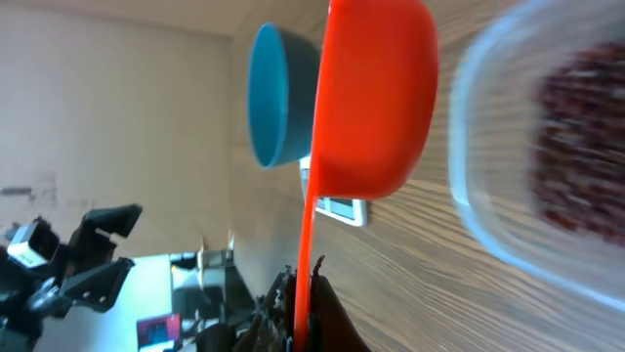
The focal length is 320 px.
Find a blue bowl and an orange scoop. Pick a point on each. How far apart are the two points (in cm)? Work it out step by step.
Blue bowl: pixel (294, 96), depth ~ 31.0 cm
Orange scoop: pixel (378, 73), depth ~ 7.8 cm
Gap across the image ~ 6.1 cm
Depth gap = 31.0 - 7.8 = 23.2 cm
Distance = sqrt(gap across the image**2 + depth gap**2) = sqrt(6.1**2 + 23.2**2) = 24.0 cm
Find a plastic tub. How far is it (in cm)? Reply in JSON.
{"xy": [550, 28], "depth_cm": 18.7}
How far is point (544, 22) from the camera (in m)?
0.190
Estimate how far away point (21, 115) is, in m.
0.845
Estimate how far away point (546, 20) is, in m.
0.189
